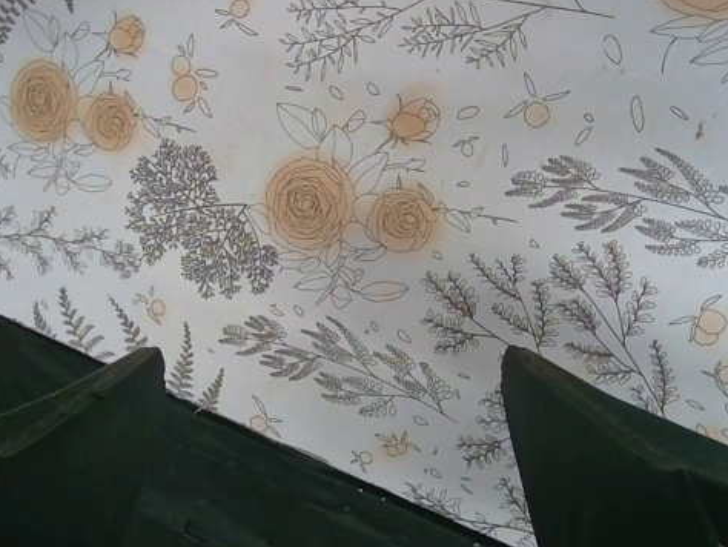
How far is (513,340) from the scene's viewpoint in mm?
242

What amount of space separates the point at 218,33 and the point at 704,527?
0.834 feet

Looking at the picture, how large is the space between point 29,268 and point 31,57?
104 mm

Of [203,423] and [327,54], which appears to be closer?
[327,54]

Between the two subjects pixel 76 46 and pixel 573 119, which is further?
pixel 76 46

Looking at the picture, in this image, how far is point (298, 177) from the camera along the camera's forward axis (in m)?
0.258

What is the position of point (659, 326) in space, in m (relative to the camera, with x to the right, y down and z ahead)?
(0.110, 0.020, 0.228)

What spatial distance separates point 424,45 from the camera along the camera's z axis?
0.238 meters

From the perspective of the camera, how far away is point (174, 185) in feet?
0.899

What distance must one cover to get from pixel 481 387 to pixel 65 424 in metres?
0.183

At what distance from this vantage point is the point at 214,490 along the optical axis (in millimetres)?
288

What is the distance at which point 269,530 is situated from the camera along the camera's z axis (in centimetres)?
28.2

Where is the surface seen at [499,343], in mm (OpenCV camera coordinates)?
(54, 28, 244)

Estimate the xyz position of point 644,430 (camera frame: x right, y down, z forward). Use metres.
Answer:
(0.043, 0.024, 0.094)

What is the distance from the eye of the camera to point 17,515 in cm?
8.0

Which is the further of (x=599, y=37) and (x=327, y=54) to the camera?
(x=327, y=54)

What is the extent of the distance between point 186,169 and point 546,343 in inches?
6.78

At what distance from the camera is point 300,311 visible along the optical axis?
0.868 ft

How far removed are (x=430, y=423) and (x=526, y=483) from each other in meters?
0.124

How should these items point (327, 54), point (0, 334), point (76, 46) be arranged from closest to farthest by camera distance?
point (327, 54) < point (76, 46) < point (0, 334)

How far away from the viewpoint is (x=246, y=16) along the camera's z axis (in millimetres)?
256

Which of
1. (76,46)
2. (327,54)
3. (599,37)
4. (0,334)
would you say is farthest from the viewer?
(0,334)

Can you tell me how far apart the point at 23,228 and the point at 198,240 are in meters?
0.102
